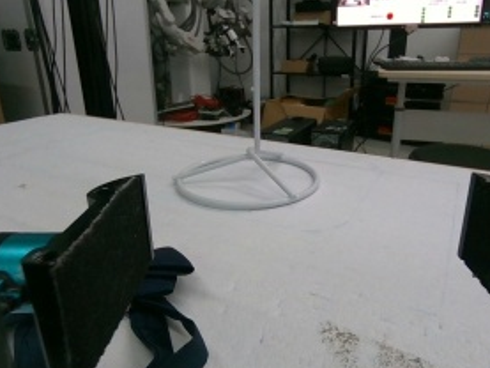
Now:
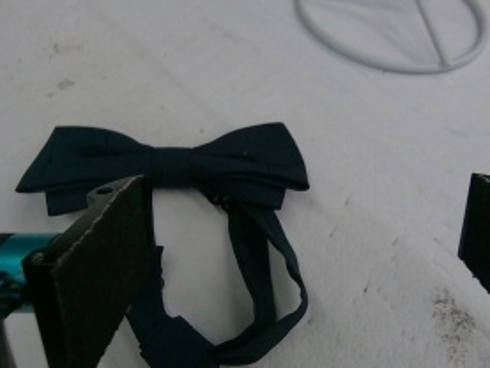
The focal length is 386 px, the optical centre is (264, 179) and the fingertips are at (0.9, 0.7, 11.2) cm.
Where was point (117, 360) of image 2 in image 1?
out of view
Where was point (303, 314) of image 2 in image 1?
[203, 361]
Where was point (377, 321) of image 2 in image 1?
[276, 358]
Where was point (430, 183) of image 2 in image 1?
[299, 262]
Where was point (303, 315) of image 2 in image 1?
[205, 365]
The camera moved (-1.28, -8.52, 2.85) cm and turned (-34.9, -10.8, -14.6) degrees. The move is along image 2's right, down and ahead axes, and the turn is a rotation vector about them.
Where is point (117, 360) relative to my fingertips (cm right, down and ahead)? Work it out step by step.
Match in image 1: out of view, so can't triangulate
Depth ≈ 14.1 cm
Right of the camera = (x − centre x) × depth ÷ focal length = (117 − 264) × 14.1 ÷ 386 = -5.4 cm
Down from the camera = (y − centre y) × depth ÷ focal length = (360 − 179) × 14.1 ÷ 386 = 6.6 cm
Offset = (right, down, depth) − fingertips = (-5.4, 6.6, 14.1) − (0.9, 0.7, 11.2) = (-6.3, 5.9, 2.9) cm
Is that point where the fingertips would close? no
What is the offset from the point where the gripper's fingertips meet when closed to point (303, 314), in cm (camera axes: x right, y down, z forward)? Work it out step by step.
Match in image 1: (203, 361)
Lens distortion: small
With the camera's turn undone = (203, 361) rotated by (34.9, 10.8, 14.6) degrees = (269, 104)
Parallax in y = 104 − 314 = -210 px
Pixels from centre = 104 − 179 = -75 px
Depth = (focal length × move down − pixels from centre × move ahead) ÷ parallax = (386 × (-8.52) − (-75) × 2.85) ÷ (-210) = (-3288.72 − (-213.75)) ÷ (-210) = -3074.97 ÷ (-210) = 14.6 cm
Right of the camera = (x − centre x) × depth ÷ focal length = (303 − 264) × 14.6 ÷ 386 = 1.5 cm
Down from the camera = (y − centre y) × depth ÷ focal length = (314 − 179) × 14.6 ÷ 386 = 5.1 cm
Offset = (right, down, depth) − fingertips = (1.5, 5.1, 14.6) − (0.9, 0.7, 11.2) = (0.6, 4.4, 3.4) cm
Is that point where the fingertips would close? no
